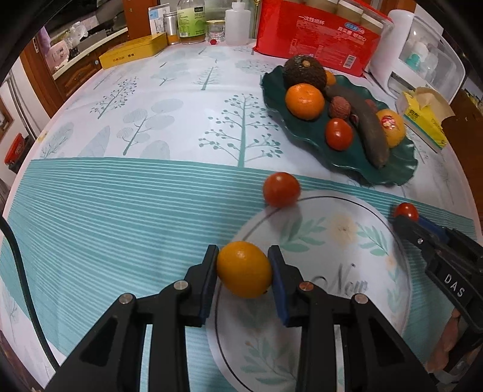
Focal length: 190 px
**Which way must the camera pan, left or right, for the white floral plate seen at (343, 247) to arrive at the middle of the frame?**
Right.

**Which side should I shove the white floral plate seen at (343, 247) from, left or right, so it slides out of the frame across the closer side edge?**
Left.

